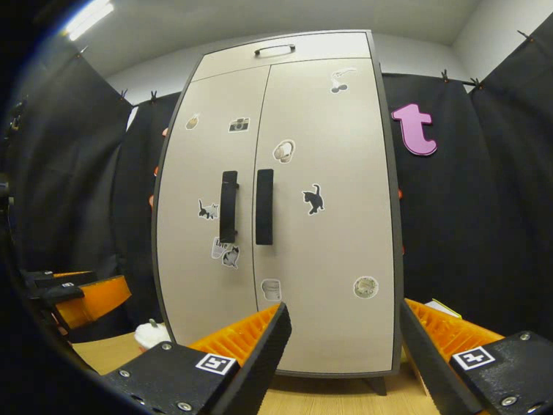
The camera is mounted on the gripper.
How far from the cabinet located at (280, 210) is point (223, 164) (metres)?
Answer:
My estimate is 0.170m.
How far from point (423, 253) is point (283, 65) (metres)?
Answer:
My estimate is 0.820m.
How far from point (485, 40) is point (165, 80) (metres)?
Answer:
My estimate is 2.688m.
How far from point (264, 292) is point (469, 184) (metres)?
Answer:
My estimate is 0.846m.
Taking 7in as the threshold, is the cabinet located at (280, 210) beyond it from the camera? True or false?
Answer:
True.
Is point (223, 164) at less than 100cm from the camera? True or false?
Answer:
True.
